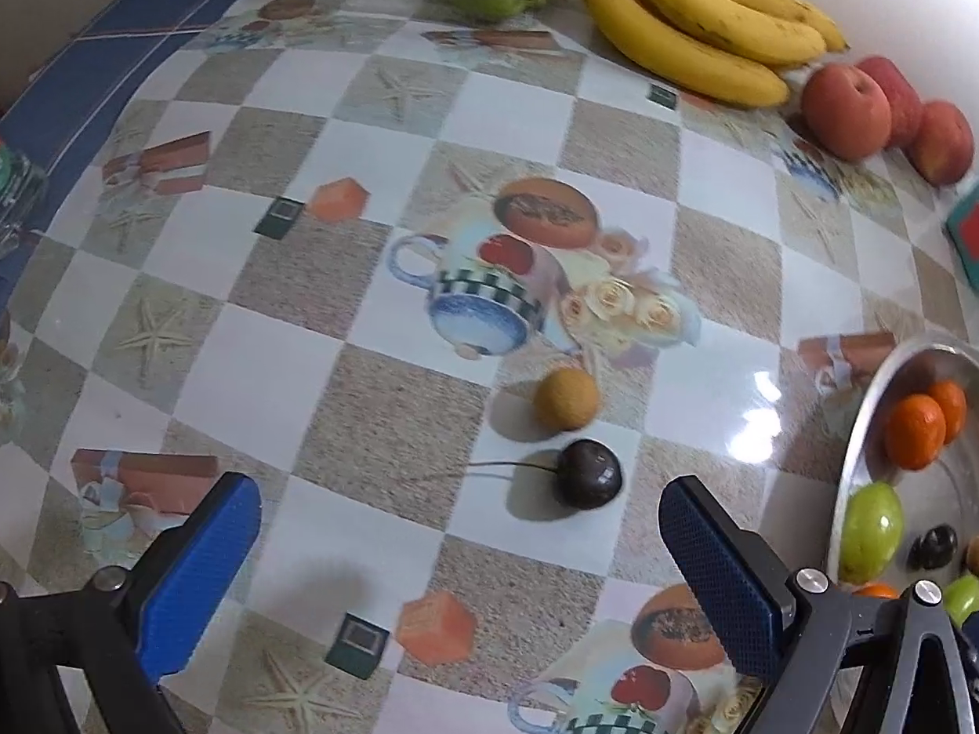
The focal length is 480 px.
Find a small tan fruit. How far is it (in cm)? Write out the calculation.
Location: (565, 399)
Edge pixels: (532, 399), (601, 399)
Size in pixels = 601 − 532 = 69 px
Real size ≈ 2.6 cm
Depth = focal length × real size ÷ size in pixels = 480 × 2.6 ÷ 69 = 18.1 cm
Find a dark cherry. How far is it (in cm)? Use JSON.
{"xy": [591, 474], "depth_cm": 16.2}
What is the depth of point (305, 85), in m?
0.26
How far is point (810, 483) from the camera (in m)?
0.17
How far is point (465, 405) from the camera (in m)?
0.19
